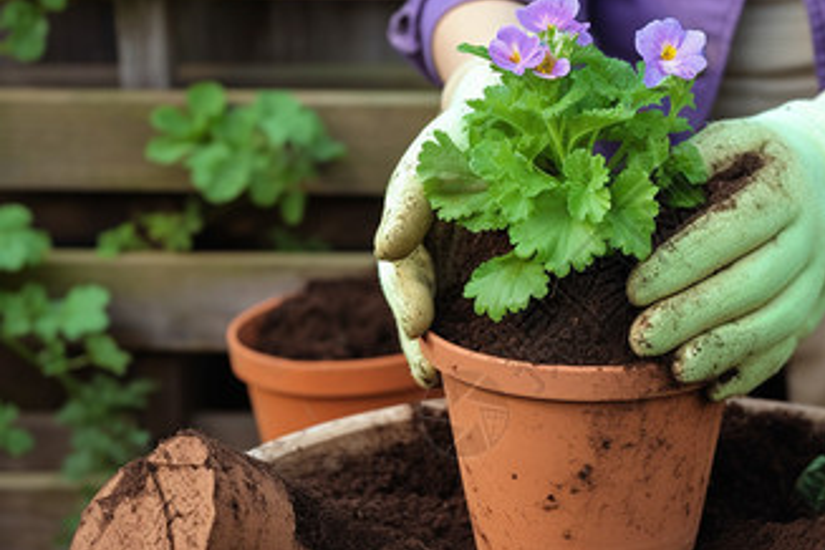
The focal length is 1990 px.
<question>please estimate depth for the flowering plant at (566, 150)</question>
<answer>107.1 cm</answer>
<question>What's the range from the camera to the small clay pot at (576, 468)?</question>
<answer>109.8 cm</answer>
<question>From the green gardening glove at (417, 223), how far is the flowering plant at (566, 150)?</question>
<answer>10.3 cm</answer>
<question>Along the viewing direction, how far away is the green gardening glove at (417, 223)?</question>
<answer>111.9 cm</answer>
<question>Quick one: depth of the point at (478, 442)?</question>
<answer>112.6 cm</answer>
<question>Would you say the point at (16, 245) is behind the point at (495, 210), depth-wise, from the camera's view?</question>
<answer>Yep</answer>
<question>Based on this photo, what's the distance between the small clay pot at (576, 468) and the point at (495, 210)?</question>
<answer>14.9 cm</answer>
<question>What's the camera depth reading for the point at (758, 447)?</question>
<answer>130.2 cm</answer>
